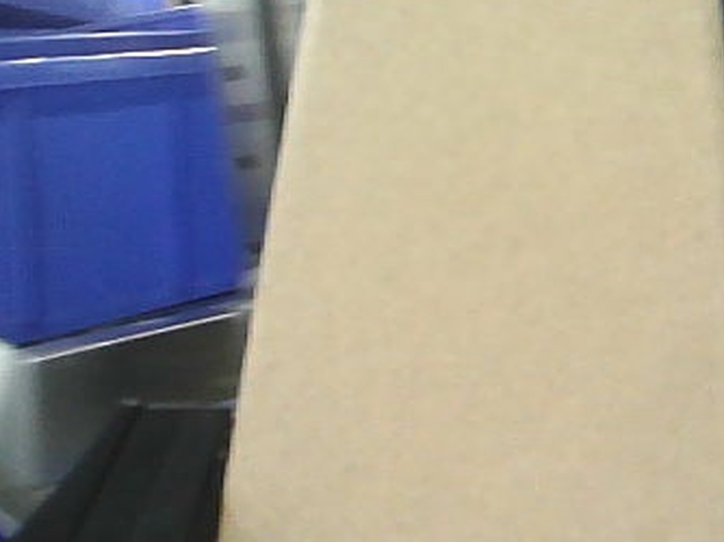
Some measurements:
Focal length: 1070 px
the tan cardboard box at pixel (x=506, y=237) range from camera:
9.1 centimeters.
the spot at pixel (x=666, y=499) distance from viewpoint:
8.4 centimeters.
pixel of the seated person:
Seated person not found.
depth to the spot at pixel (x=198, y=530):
9.0 centimeters.
